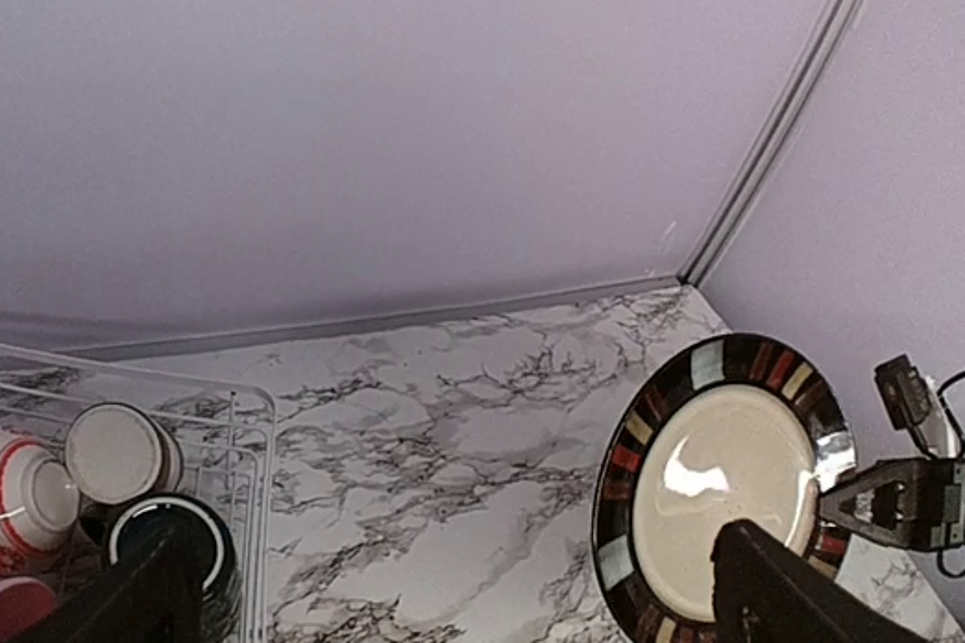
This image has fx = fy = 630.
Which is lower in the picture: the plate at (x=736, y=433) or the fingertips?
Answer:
The fingertips.
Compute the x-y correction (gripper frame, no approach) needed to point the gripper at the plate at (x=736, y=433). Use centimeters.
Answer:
18.8 cm right, 17.9 cm down.
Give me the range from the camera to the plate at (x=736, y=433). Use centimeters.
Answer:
~37.1 cm.
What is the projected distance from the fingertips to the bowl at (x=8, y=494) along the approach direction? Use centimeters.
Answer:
~14.8 cm.
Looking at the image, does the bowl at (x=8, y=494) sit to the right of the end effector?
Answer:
No.
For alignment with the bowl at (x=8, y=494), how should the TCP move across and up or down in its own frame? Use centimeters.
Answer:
27.8 cm left, 18.0 cm down.
